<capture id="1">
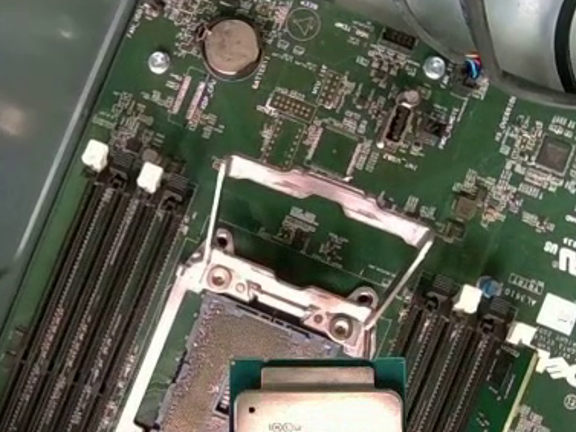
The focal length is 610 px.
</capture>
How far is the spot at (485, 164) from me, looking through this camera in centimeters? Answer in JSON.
{"answer_cm": 22.0}
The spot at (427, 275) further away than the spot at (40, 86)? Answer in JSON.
{"answer": true}
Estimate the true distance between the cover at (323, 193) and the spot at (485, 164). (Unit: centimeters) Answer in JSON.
{"answer_cm": 6.0}
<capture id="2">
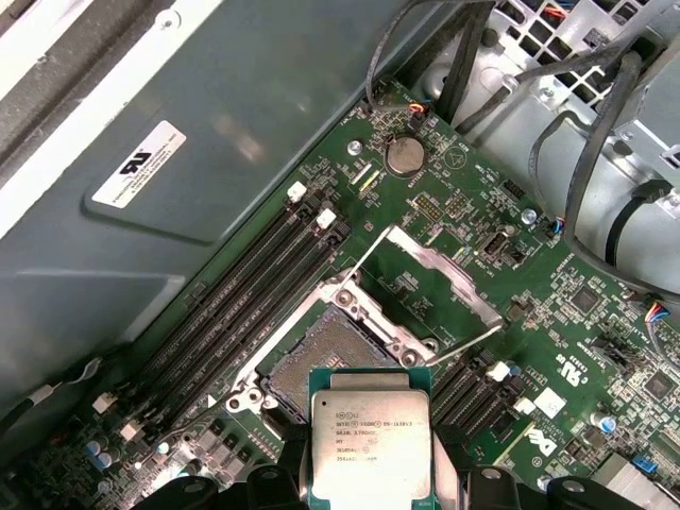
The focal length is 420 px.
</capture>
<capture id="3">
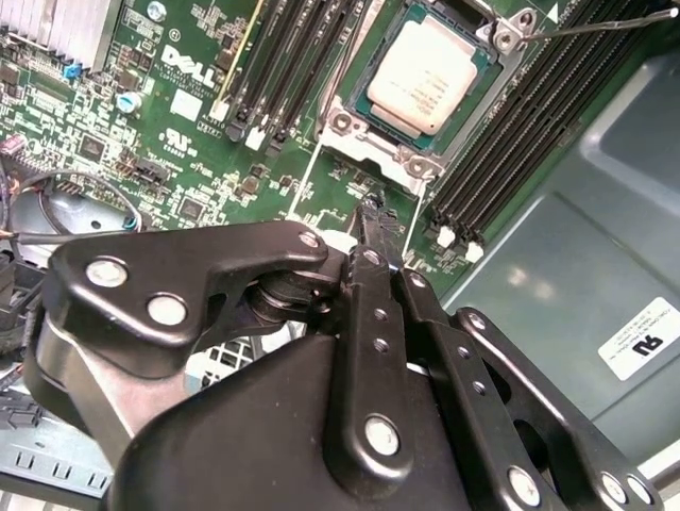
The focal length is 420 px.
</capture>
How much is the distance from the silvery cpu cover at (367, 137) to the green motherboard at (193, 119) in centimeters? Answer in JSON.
{"answer_cm": 8.9}
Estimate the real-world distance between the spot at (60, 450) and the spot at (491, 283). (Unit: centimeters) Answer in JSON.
{"answer_cm": 24.9}
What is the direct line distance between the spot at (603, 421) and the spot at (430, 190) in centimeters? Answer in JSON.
{"answer_cm": 13.7}
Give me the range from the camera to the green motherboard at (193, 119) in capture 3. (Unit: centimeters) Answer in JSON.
{"answer_cm": 21.3}
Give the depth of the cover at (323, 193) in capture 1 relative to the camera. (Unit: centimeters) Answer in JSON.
{"answer_cm": 21.5}
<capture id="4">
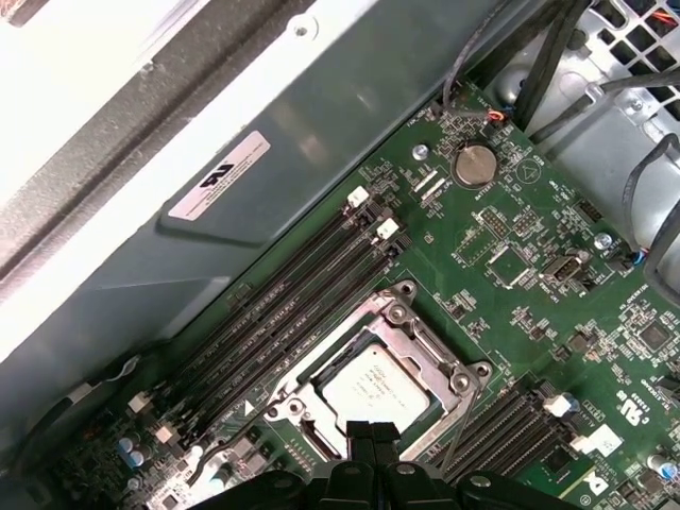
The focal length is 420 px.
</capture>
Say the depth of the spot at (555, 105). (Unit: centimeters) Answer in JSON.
{"answer_cm": 22.5}
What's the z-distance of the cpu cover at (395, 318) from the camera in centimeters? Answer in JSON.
{"answer_cm": 20.8}
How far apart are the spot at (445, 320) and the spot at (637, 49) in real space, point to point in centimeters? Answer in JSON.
{"answer_cm": 15.9}
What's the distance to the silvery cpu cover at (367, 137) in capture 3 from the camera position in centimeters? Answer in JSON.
{"answer_cm": 21.3}
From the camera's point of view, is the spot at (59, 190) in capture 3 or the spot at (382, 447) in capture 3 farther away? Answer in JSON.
{"answer": "spot at (59, 190) in capture 3"}
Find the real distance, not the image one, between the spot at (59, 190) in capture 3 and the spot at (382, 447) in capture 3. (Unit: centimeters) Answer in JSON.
{"answer_cm": 26.0}
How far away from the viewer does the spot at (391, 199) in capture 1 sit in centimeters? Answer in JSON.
{"answer_cm": 22.0}
